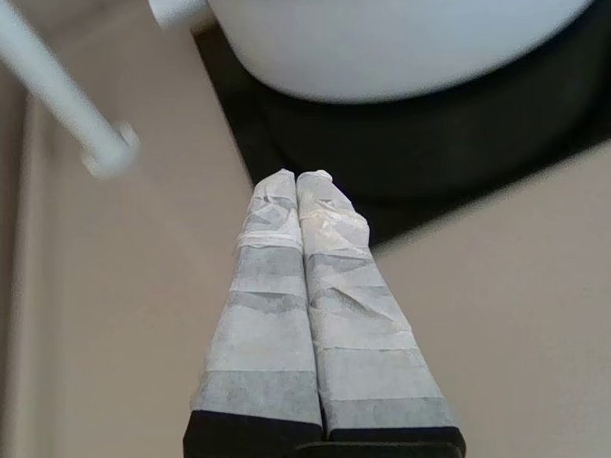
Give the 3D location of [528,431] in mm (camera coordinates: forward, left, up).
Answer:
(249, -102, -94)

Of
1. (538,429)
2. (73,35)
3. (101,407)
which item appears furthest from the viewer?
(73,35)

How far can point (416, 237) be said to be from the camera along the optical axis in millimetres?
319

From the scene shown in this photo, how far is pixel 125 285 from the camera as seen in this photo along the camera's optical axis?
36.1cm

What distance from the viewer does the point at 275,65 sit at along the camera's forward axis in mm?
382

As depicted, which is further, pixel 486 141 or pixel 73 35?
pixel 73 35

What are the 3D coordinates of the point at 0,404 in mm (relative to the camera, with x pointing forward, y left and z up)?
(345, 217, -125)

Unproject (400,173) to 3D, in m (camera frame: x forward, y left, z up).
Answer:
(0.347, -0.062, 0.037)

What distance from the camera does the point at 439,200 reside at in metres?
0.33

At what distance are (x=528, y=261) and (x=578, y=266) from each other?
0.078 feet

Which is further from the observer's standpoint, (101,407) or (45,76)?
(45,76)

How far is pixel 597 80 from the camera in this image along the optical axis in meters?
0.34

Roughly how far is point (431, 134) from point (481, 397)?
6.87 inches

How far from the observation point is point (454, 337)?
281 mm

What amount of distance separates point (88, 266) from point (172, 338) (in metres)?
0.11

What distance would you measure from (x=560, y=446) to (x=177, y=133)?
34.9 centimetres

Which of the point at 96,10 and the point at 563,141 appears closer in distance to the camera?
the point at 563,141

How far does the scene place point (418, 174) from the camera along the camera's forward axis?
1.126 ft

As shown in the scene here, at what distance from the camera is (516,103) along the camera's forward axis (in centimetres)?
35.2

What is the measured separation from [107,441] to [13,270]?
197 mm

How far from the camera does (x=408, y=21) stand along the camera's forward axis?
32.0cm

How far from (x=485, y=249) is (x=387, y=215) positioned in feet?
0.20

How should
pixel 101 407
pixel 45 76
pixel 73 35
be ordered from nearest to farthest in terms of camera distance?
pixel 101 407
pixel 45 76
pixel 73 35
